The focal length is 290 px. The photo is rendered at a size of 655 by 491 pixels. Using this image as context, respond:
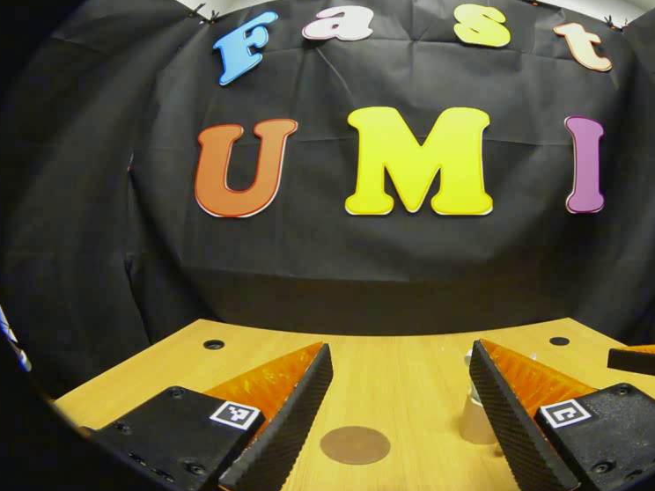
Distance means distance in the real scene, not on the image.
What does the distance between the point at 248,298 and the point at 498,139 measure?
2.487 feet

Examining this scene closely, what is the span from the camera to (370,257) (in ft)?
2.05

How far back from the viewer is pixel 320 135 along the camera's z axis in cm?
62.5

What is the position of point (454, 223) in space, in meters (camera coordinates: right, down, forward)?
(0.284, -0.054, 0.582)

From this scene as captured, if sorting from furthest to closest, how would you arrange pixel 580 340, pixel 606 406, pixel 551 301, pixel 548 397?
pixel 551 301
pixel 580 340
pixel 548 397
pixel 606 406

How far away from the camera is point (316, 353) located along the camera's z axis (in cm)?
14.0

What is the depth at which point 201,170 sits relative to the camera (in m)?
0.67

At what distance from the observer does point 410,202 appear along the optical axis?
0.60m

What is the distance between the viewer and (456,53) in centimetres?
53.3

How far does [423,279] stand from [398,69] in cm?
60.7

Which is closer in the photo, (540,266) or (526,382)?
(526,382)

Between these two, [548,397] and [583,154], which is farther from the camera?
[583,154]

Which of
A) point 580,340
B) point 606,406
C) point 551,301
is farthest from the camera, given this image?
point 551,301

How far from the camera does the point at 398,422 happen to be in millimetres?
330

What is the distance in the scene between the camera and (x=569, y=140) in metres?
0.47

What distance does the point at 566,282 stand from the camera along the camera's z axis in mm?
539

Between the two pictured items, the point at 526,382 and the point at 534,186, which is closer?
the point at 526,382

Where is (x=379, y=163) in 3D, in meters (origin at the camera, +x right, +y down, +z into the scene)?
(0.110, -0.210, 0.601)

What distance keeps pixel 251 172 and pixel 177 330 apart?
1.798ft

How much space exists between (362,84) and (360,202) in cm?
35.0

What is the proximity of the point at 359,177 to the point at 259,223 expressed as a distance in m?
0.27

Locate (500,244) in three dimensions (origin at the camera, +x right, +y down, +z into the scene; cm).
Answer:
(39.5, 0.1, 55.9)

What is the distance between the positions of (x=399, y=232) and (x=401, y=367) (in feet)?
1.08
